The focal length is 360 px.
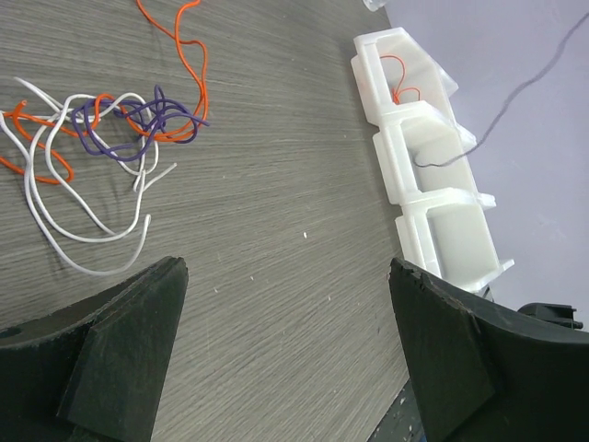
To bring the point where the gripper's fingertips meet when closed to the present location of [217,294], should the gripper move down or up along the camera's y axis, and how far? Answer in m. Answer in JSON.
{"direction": "down", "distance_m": 0.029}

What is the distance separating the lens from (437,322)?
100 mm

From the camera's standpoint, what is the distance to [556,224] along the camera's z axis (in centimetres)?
67.5

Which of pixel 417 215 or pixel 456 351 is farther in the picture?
pixel 417 215

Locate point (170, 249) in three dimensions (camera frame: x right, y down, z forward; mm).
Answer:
(-76, 16, 220)

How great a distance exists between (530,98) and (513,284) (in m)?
0.364

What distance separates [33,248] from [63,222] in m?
0.018

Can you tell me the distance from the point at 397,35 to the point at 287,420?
480mm

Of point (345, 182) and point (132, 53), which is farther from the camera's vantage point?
point (345, 182)

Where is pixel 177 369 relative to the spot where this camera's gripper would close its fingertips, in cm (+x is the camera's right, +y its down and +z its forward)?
(-6.3, 6.4, 5.3)

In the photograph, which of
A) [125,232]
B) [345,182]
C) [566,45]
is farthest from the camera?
[566,45]

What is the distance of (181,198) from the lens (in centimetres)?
23.6

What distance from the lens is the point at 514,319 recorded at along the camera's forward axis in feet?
0.274

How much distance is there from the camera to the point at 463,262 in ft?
1.844

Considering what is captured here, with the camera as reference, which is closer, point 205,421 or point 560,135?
point 205,421

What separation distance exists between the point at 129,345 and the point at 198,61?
0.247m

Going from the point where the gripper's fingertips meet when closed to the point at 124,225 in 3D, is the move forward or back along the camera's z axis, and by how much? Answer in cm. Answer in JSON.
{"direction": "forward", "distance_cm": 5.3}

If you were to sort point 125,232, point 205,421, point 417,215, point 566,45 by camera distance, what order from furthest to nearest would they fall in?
point 566,45, point 417,215, point 205,421, point 125,232

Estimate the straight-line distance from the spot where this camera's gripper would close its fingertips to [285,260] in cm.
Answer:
14.8

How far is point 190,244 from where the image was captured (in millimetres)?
231

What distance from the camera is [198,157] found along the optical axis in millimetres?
256

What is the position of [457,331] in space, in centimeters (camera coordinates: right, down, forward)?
(4.0, 2.7, 8.9)

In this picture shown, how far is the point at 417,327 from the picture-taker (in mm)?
117

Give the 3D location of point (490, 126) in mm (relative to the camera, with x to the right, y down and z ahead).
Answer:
(388, -192, 715)

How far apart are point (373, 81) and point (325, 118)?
112 mm

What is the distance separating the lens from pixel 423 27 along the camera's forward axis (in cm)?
75.9

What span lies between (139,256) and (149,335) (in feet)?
0.344
